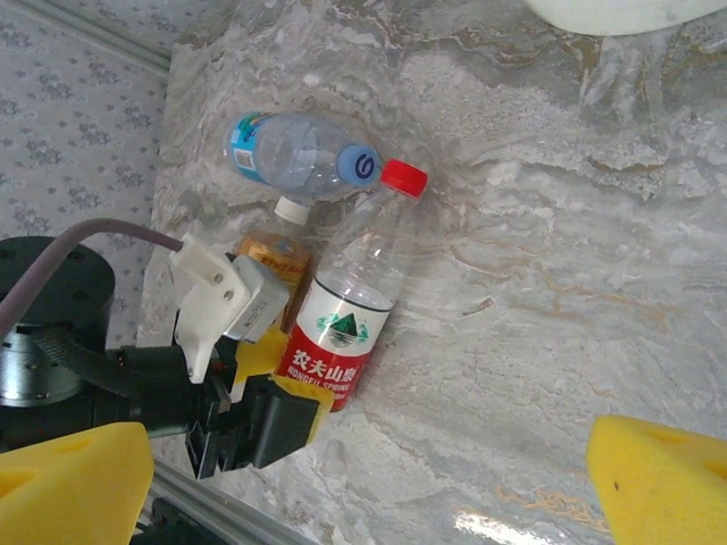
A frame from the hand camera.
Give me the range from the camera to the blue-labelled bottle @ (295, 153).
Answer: 38.2 centimeters
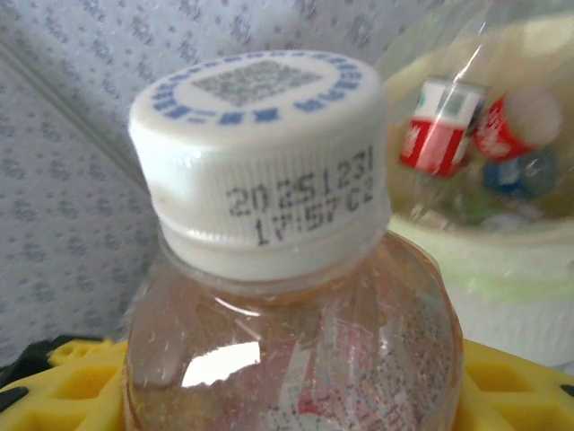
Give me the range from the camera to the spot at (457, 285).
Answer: 26.5 centimeters
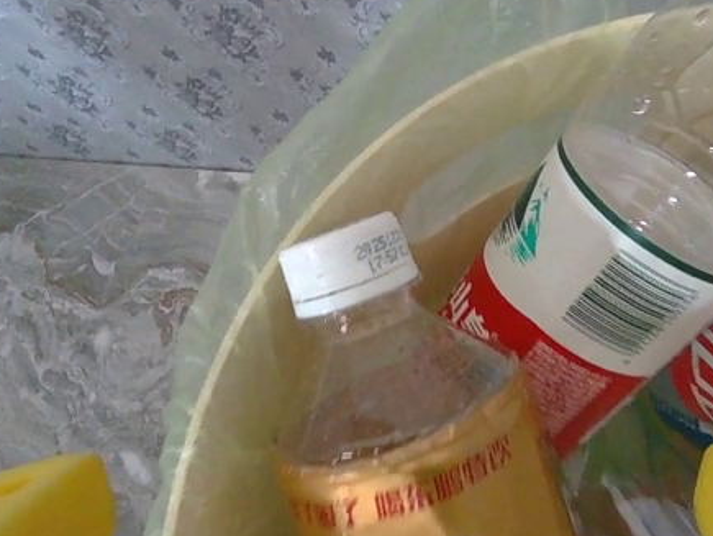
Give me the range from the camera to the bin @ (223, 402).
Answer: 15.2 centimeters
